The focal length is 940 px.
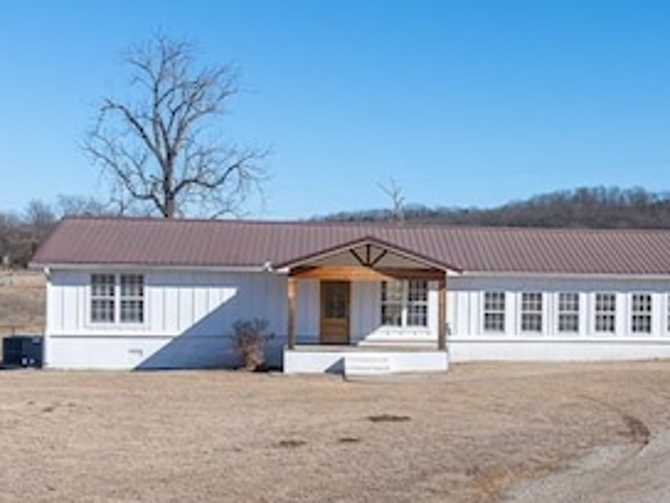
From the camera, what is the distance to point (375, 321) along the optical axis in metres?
26.0

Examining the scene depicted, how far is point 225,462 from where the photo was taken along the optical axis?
1315 centimetres

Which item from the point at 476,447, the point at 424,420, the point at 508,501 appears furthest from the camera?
the point at 424,420

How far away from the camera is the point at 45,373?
81.8ft

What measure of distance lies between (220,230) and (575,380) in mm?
11312

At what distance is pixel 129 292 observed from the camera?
26.1m

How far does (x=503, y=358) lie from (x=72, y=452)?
50.2 feet

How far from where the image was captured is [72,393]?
2080 cm

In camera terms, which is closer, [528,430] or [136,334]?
[528,430]

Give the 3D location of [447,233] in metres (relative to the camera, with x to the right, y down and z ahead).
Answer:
(3.53, -0.55, 29.30)

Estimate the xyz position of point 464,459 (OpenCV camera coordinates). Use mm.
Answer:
(1797, 2897, 12848)

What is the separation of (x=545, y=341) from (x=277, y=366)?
7717 millimetres

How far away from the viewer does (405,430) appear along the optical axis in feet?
50.7

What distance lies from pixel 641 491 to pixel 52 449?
332 inches

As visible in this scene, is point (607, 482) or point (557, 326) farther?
point (557, 326)

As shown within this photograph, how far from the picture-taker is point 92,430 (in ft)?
52.3

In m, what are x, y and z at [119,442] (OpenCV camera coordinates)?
(-3.21, 2.92, 14.78)

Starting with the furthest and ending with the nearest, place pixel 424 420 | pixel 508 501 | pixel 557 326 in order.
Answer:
pixel 557 326 → pixel 424 420 → pixel 508 501

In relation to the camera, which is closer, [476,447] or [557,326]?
[476,447]

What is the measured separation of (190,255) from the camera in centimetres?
2635

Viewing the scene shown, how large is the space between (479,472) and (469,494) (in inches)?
47.4

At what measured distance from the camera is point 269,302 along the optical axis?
26.1 m

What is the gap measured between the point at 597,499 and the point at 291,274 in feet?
48.1
